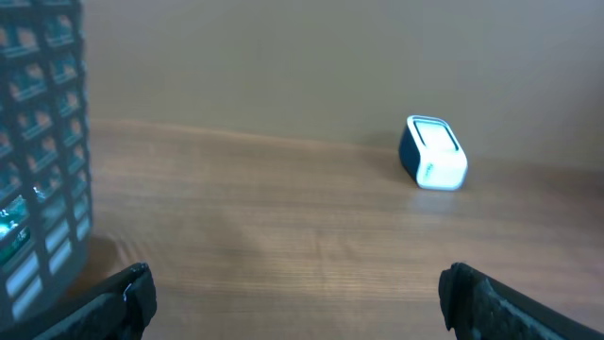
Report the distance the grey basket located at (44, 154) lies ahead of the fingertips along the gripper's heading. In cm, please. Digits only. 11.2
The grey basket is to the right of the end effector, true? no
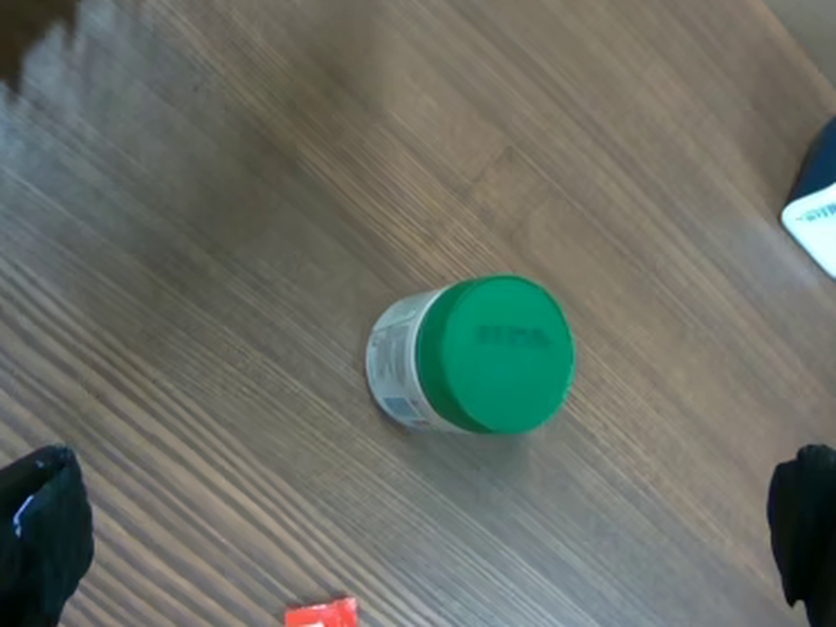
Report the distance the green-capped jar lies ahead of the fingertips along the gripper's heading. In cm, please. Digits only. 17.2
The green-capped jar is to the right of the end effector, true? yes
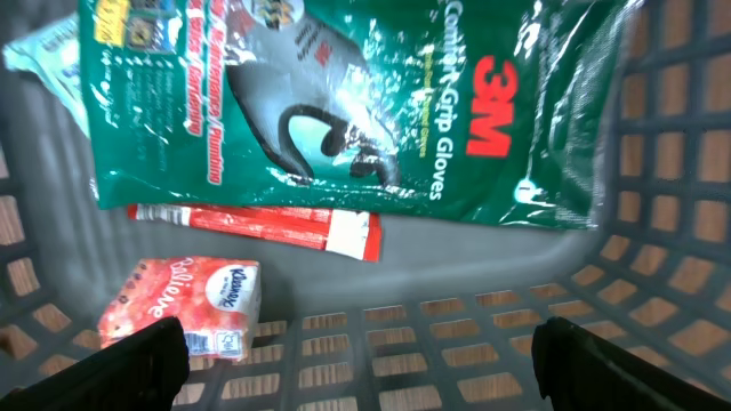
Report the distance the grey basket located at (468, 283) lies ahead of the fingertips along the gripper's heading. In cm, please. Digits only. 13.3
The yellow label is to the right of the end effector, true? no
